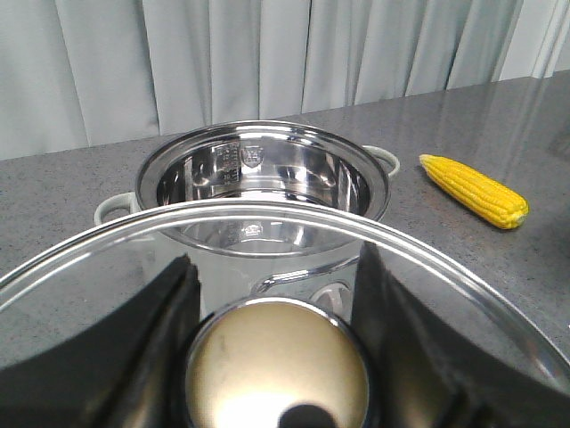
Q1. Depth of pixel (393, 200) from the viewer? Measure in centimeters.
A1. 63.0 cm

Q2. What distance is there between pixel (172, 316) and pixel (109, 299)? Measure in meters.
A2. 0.345 m

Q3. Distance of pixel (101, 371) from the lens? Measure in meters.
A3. 0.068 m

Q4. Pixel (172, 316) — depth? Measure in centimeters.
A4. 9.5 cm

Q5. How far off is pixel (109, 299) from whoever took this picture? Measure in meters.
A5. 0.403 m

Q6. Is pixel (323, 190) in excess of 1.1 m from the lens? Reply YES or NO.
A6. NO

